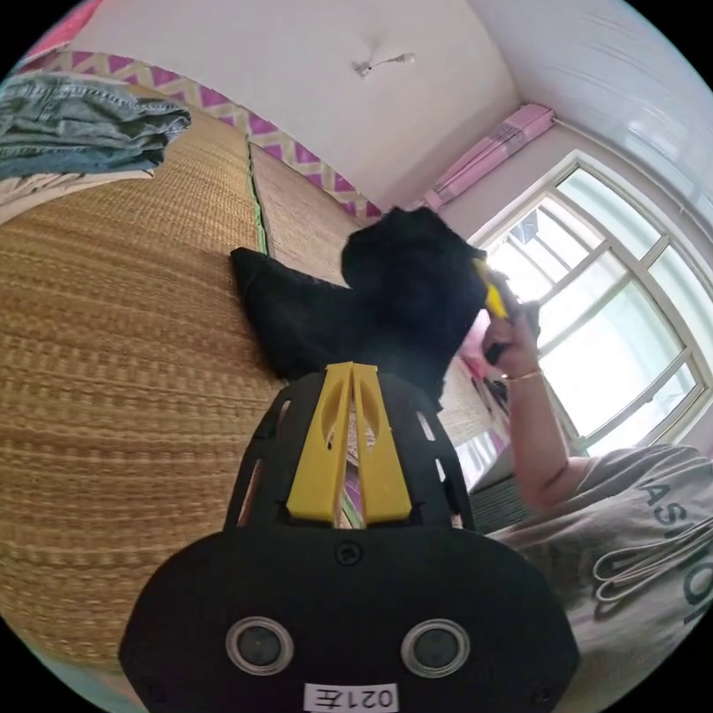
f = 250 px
I need to know if the spot at pixel 513,175 is closer than 91 cm to the camera. Answer: No
Which one is less deep in the scene, the spot at pixel 379,152 or the spot at pixel 267,334? Answer: The nearer one is the spot at pixel 267,334.
In three-dimensional space, how far apart are the spot at pixel 513,175 and the spot at pixel 253,295? Answer: Straight line: 282.6 cm.
